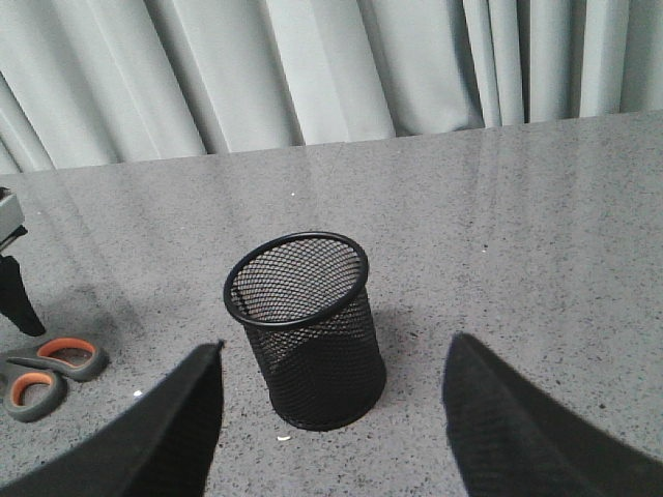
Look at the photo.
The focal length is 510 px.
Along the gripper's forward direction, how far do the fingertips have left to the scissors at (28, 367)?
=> Roughly 25.4 centimeters ahead of the tips.
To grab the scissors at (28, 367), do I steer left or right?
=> Left, I think.
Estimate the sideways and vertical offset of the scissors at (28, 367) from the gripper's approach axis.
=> It's 24.4 centimeters to the left and 17.1 centimeters down in the gripper's frame.
